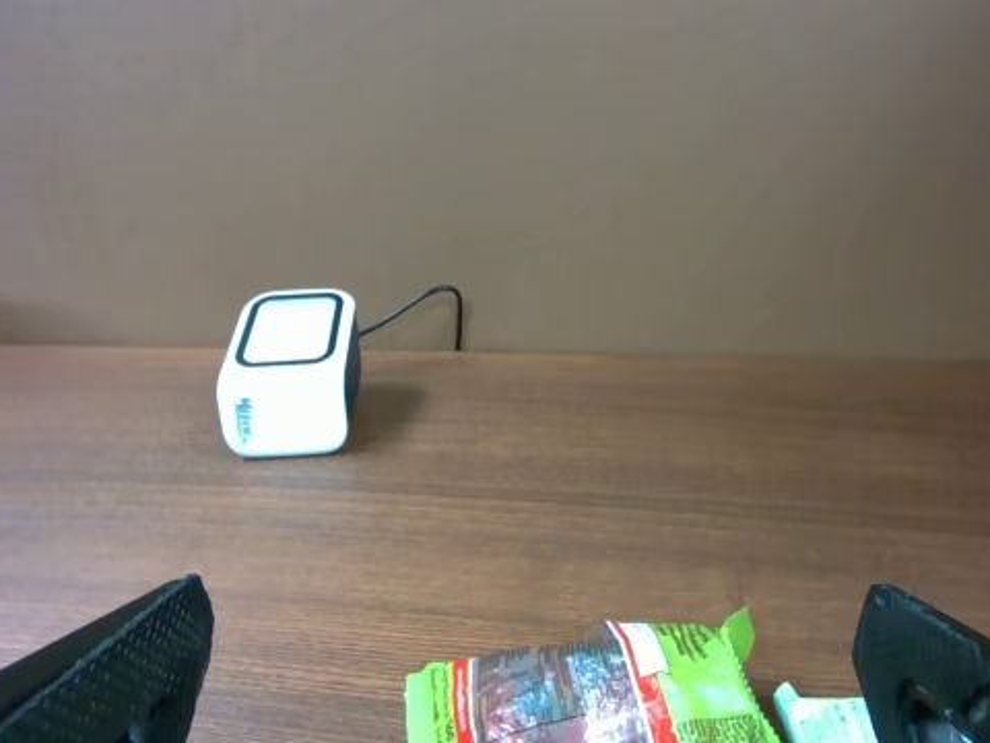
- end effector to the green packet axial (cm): 10.0
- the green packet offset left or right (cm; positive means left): -3.7
